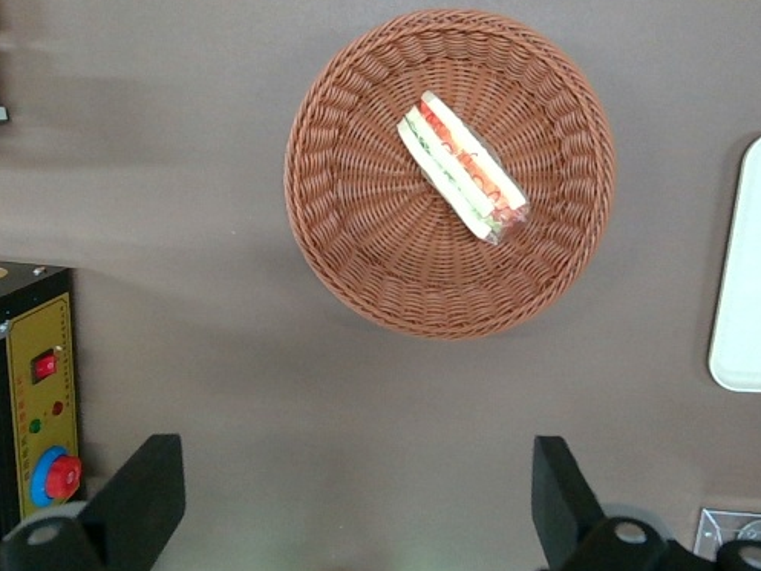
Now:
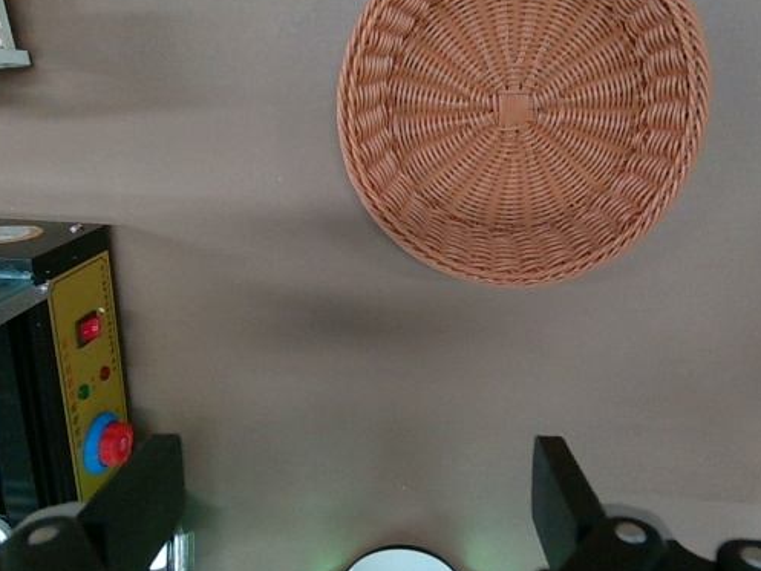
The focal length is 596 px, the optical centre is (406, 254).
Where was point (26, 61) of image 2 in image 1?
[3, 117]
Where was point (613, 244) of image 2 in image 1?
[531, 303]
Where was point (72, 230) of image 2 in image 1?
[36, 272]
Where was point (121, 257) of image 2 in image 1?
[81, 299]
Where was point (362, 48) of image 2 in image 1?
[307, 121]
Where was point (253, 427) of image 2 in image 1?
[199, 464]
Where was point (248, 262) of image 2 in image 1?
[201, 307]
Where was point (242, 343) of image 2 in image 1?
[192, 383]
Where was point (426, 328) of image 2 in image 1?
[365, 374]
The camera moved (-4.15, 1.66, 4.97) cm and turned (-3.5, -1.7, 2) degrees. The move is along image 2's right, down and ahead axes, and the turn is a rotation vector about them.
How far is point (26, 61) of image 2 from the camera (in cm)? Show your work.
In image 1: (3, 117)
Lens distortion: small
Corrected for the turn = (3, 117) rotated by (3.5, 1.7, -2) degrees = (17, 95)
Parallax in y = 95 - 61 = 34 px
Pixels from centre = 95 - 254 = -159 px
Depth = (focal length * move down - pixels from centre * move ahead) / parallax = (596 * 1.66 - (-159) * 4.97) / 34 = (989.36 - (-790.23)) / 34 = 1779.59 / 34 = 52.3 cm
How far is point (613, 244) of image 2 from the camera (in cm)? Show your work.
In image 1: (531, 303)
Lens distortion: small
Corrected for the turn = (531, 303) rotated by (3.5, 1.7, -2) degrees = (550, 262)
Parallax in x = 550 - 613 = -63 px
Pixels from centre = 550 - 406 = 144 px
Depth = (focal length * move right - pixels from centre * move ahead) / parallax = (596 * (-4.15) - 144 * 4.97) / (-63) = (-2473.4 - 715.68) / (-63) = -3189.08 / (-63) = 50.6 cm
